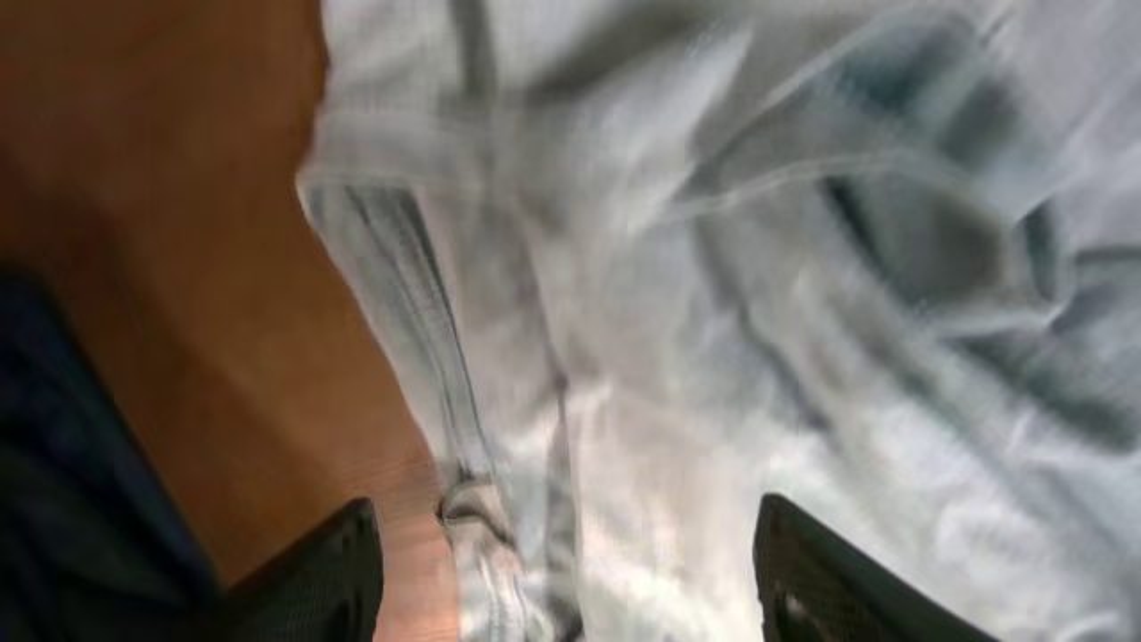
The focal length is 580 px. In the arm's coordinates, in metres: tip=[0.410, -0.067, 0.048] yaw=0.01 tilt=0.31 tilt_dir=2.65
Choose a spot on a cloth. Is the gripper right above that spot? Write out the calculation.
Cloth: pixel (731, 232)
Going straight down, the gripper lands at: (625, 399)
Offset right in the picture ~ 0.020 m
Offset up in the picture ~ 0.043 m
Picture right, in the arm's axes = (cos(yaw), sin(yaw)) = (cos(0.01), sin(0.01)) = (1.000, 0.010)
Picture up, in the arm's axes = (-sin(yaw), cos(yaw)) = (-0.010, 1.000)
Move = offset right * picture right + offset up * picture up = 0.020 * (1.000, 0.010) + 0.043 * (-0.010, 1.000) = (0.020, 0.043) m
Goal = tip + move = (0.410, -0.067) + (0.020, 0.043) = (0.430, -0.024) m
Distance to move = sqrt(0.020**2 + 0.043**2) = 0.047 m
Lined up (within 0.02 m)? 0.047 >= 0.02, so no
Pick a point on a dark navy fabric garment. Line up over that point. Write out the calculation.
Dark navy fabric garment: pixel (104, 567)
Going straight down, the gripper lands at: (625, 399)
Offset right in the picture ~ -0.153 m
Offset up in the picture ~ -0.064 m
Picture right, in the arm's axes = (cos(yaw), sin(yaw)) = (cos(0.01), sin(0.01)) = (1.000, 0.010)
Picture up, in the arm's axes = (-sin(yaw), cos(yaw)) = (-0.010, 1.000)
Move = offset right * picture right + offset up * picture up = -0.153 * (1.000, 0.010) + (-0.064) * (-0.010, 1.000) = (-0.152, -0.066) m
Goal = tip + move = (0.410, -0.067) + (-0.152, -0.066) = (0.258, -0.133) m
Distance to move = sqrt((-0.152)**2 + (-0.066)**2) = 0.166 m
Already lined up (within 0.02 m)? 0.166 >= 0.02, so no
